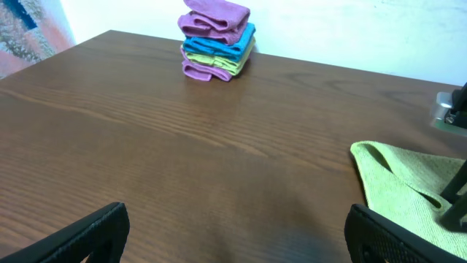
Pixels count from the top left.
Question: In the direction the fingers point, how far is the cloth at 404,174 ahead of the jaws? (in centimetres) Tell me briefly.
Answer: Roughly 18.0 cm ahead of the tips.

Question: how far is the cloth at 404,174 off the gripper centerline, left or right? (in centimetres) Tell me briefly.
Answer: Looks like 22.2 cm right.

